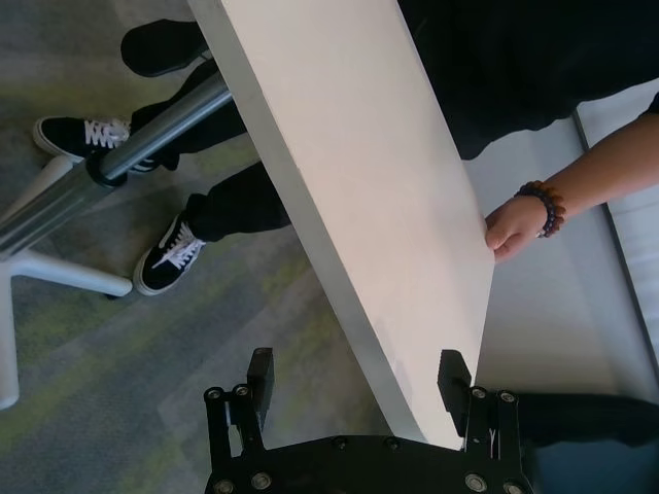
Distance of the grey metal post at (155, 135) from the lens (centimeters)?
~43.8 cm.
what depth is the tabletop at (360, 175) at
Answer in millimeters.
~236 mm.
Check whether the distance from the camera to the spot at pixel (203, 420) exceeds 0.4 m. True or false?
True.
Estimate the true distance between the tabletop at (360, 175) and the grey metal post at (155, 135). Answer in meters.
~0.300 m.
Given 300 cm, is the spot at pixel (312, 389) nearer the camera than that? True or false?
True.
